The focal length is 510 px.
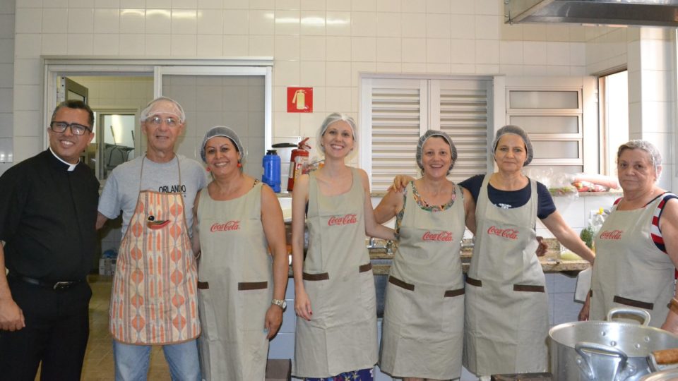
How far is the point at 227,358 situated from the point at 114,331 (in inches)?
17.4

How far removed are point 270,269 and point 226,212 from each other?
0.97 feet

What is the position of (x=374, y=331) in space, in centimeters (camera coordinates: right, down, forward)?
(15, 60, 219)

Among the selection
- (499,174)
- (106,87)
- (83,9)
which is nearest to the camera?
(499,174)

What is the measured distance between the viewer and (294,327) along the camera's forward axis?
2.62 metres

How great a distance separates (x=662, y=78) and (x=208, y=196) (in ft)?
12.1

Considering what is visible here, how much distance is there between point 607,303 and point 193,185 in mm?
1706

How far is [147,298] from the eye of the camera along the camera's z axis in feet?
6.43

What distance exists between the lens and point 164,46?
445cm

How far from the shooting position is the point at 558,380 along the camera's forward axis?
3.61 ft

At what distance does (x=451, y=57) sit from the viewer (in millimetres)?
4625

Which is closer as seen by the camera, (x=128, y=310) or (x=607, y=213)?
(x=128, y=310)

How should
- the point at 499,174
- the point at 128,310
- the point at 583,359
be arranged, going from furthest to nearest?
1. the point at 499,174
2. the point at 128,310
3. the point at 583,359

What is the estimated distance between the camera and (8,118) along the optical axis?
15.7 feet

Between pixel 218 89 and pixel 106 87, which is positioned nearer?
pixel 218 89

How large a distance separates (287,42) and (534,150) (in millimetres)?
2447

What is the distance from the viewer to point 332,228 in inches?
84.8

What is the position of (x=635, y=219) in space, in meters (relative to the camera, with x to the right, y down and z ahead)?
(1.13, 0.11, 1.95)

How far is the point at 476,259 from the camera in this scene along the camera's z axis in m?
2.24

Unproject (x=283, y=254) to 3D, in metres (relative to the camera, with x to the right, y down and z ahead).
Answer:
(-0.22, 0.26, 2.08)

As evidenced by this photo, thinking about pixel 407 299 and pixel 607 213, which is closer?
pixel 407 299

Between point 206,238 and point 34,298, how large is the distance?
2.17 ft

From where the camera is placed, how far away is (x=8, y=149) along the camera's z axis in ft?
15.6
